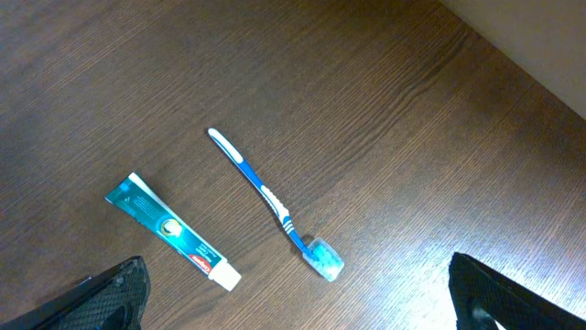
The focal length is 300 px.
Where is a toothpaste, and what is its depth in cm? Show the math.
Position in the image: (133, 196)
Endpoints: (119, 185), (240, 277)
Size in the image = √((240 - 119)² + (277 - 185)²) = 152 px
Physical size ≈ 14.5 cm
Distance from the camera = focal length × physical size / size in the image = 300 × 14.5 / 152 = 28.6 cm
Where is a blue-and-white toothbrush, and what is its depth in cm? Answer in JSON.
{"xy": [320, 256], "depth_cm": 27.3}
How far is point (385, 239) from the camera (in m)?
0.293
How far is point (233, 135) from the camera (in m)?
0.311
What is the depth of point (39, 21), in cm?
33.4
